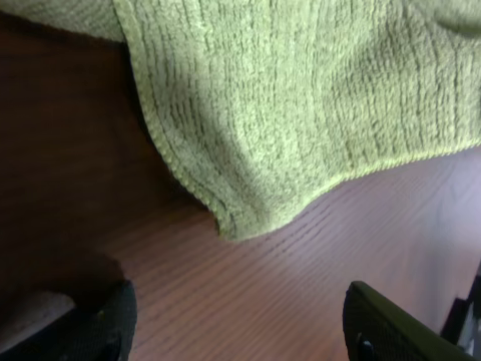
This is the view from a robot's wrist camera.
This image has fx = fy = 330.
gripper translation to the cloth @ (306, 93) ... 3.3 cm right, 4.3 cm up, 7.9 cm forward
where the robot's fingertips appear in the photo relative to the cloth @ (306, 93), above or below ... below
